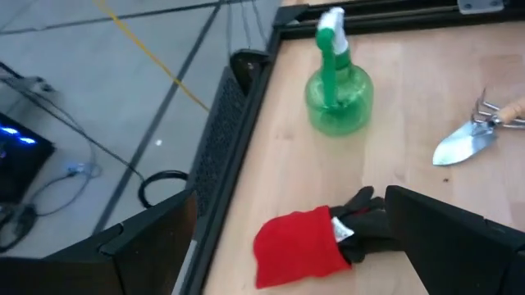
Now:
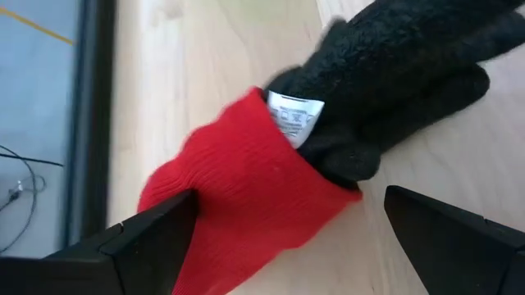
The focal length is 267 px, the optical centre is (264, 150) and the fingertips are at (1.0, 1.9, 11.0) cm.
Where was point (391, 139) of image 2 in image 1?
[371, 249]
